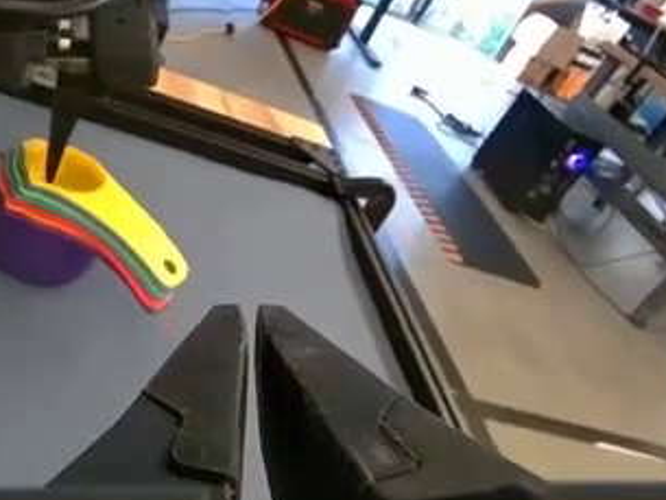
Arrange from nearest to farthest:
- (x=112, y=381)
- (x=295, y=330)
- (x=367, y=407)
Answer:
(x=367, y=407) < (x=295, y=330) < (x=112, y=381)

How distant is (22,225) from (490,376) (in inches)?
81.38

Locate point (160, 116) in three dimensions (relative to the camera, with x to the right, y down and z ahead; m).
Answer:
(-0.167, -0.129, 0.673)

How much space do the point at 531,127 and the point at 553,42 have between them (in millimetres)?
1793

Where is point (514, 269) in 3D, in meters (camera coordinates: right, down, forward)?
(0.723, 0.077, 3.131)

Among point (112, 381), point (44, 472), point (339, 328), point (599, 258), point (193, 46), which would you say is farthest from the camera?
point (599, 258)

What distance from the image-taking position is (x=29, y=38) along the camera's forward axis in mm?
313

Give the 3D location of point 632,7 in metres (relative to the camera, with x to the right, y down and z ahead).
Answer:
(1.538, -1.277, 4.040)

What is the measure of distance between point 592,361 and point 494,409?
2.471ft

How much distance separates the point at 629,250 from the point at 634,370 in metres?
0.873

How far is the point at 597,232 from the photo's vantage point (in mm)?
3747

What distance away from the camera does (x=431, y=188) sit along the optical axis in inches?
133.29

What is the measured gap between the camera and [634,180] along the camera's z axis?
3803 mm

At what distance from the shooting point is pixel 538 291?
10.039 ft

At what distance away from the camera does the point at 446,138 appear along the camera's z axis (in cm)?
412.6

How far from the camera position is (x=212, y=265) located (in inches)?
21.92

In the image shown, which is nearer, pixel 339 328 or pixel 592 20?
pixel 339 328

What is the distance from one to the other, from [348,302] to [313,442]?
542 millimetres

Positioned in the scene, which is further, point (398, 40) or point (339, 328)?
point (398, 40)

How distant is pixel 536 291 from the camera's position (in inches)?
119.98

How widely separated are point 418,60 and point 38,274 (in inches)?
180.38

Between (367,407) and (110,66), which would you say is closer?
(367,407)

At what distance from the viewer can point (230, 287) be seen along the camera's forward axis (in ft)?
1.794
